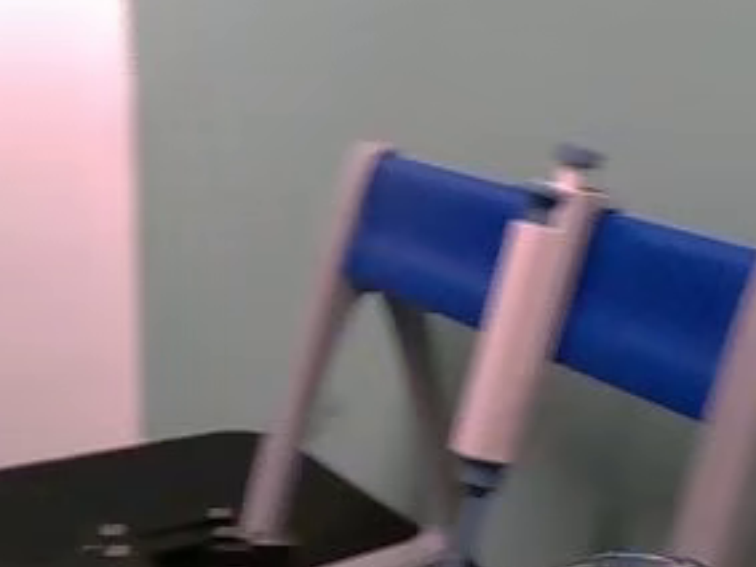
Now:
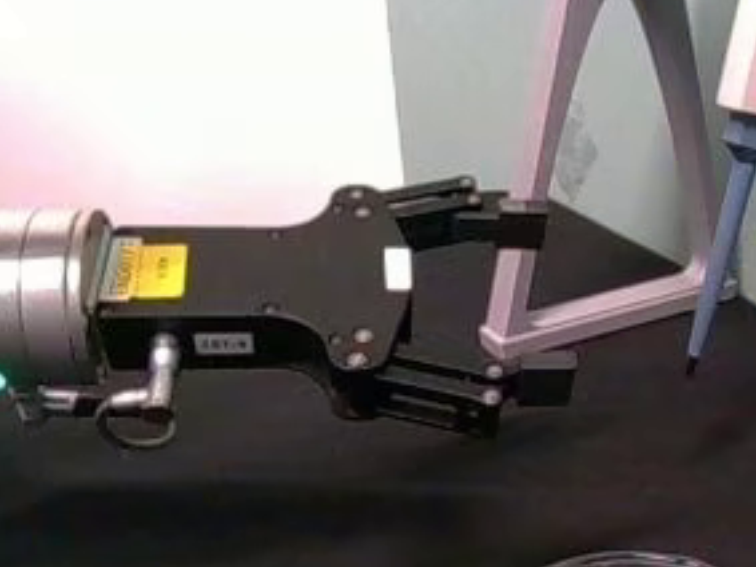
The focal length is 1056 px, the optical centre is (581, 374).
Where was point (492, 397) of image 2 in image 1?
out of view
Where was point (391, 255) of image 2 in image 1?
out of view
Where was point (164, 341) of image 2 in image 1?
out of view
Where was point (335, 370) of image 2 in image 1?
out of view
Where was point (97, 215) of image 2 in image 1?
out of view
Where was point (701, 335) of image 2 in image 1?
out of view
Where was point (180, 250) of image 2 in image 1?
out of view
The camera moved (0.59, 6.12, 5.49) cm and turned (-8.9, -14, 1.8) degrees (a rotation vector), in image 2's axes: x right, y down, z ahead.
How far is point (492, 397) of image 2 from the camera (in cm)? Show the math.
Match in image 1: out of view, so can't triangulate
Depth by eye ≈ 32.0 cm
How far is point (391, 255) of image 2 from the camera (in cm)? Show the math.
Match in image 1: out of view, so can't triangulate
Depth by eye ≈ 34.7 cm
